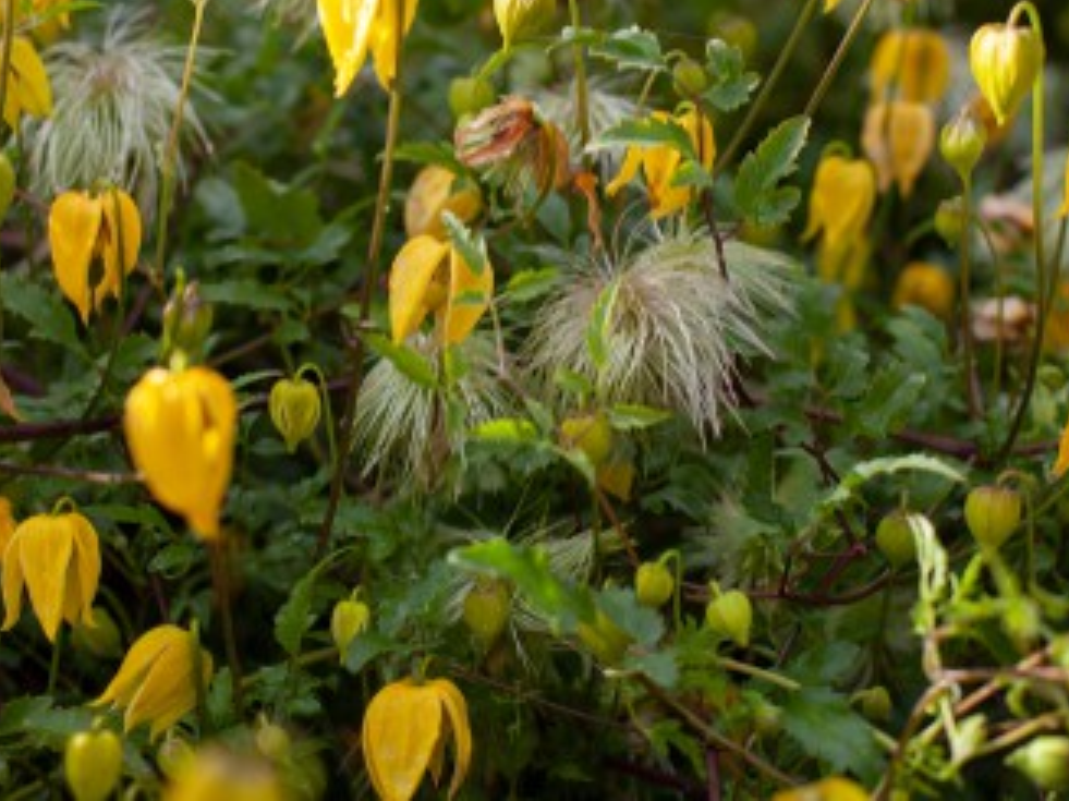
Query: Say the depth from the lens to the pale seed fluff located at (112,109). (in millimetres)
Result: 911
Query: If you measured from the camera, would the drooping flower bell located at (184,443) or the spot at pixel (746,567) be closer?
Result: drooping flower bell located at (184,443)
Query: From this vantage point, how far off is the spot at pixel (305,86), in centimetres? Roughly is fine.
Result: 101
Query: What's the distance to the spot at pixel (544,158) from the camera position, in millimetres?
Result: 806
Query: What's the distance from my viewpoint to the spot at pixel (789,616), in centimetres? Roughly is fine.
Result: 81
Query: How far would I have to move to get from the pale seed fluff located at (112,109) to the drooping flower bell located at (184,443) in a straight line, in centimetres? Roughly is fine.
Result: 26
